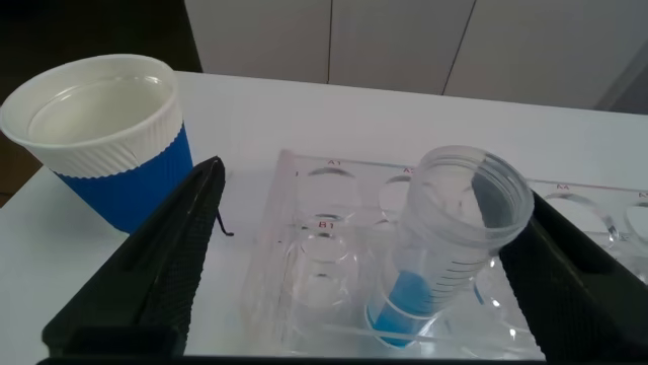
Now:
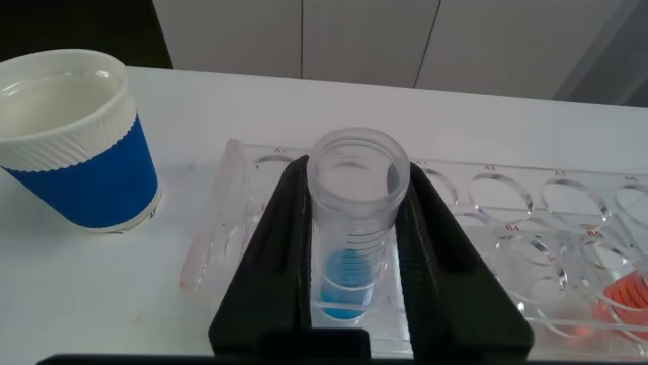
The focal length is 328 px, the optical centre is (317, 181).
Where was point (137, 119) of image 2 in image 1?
[183, 126]
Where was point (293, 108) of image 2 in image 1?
[331, 116]
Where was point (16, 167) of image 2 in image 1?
[68, 173]
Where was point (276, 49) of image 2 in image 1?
[304, 54]
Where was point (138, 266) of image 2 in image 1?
hidden
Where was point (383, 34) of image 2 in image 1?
[412, 40]
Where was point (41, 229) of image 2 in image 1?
[84, 233]
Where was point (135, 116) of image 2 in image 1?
[181, 123]
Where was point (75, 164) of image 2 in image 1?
[124, 171]
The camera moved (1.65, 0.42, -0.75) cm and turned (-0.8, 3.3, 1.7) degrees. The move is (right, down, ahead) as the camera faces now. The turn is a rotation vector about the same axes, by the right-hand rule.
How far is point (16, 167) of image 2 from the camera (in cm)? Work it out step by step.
In image 1: (68, 173)
Lens distortion: small
Without the rotation = (68, 173) rotated by (0.8, -3.3, -1.7) degrees = (37, 176)
Shift in x = 37 - 16 = 21 px
Pixels from centre = 37 - 317 = -280 px
Depth = (focal length * move right - pixels from centre * move ahead) / shift = (328 * 1.65 - (-280) * (-0.75)) / 21 = (541.2 - 210) / 21 = 331.2 / 21 = 15.8 cm
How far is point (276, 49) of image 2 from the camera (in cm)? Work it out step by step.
In image 1: (304, 54)
Lens distortion: small
Without the rotation = (304, 54) rotated by (0.8, -3.3, -1.7) degrees = (281, 49)
Shift in x = 281 - 276 = 5 px, too small to triangulate
Depth ~ 101.6 cm
